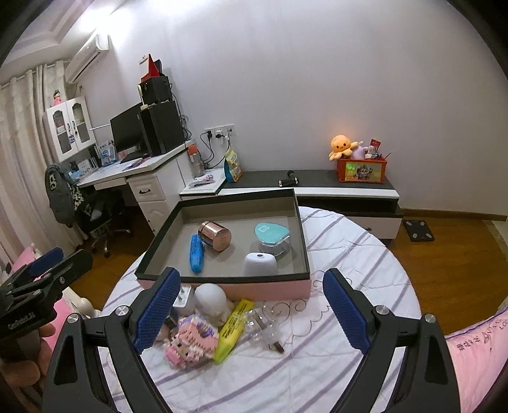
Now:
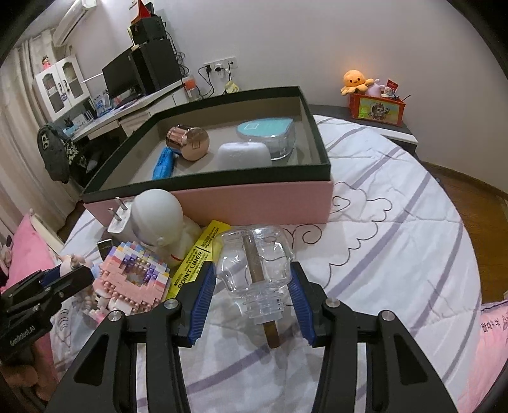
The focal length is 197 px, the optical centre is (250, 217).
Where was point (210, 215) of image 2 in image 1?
[240, 296]
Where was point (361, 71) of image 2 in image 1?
[347, 136]
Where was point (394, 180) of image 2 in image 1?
[356, 263]
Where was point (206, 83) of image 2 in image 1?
[207, 149]
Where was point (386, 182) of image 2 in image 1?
[350, 266]
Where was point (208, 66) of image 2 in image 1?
[209, 132]
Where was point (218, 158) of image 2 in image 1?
[246, 265]
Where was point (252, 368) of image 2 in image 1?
[272, 376]
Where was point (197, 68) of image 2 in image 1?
[199, 133]
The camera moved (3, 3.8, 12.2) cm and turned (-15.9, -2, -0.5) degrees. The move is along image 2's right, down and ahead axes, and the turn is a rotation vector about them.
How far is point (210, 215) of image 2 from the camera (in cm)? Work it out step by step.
Same point in image 1: (240, 296)
Lens distortion: small
Without the rotation = (240, 296) rotated by (15.9, 2, 0.5) degrees = (247, 237)
Shift in x = 247 − 210 = 37 px
Pixels from centre = 247 − 250 = -3 px
Depth = (focal length × move right − pixels from centre × move ahead) ÷ shift = (197 × 3 − (-3) × 12.2) ÷ 37 = (591 − (-36.6)) ÷ 37 = 627.6 ÷ 37 = 17.0 cm
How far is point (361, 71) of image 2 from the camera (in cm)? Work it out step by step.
Same point in image 1: (347, 136)
Lens distortion: too large to triangulate
Estimated depth ≈ 79.8 cm
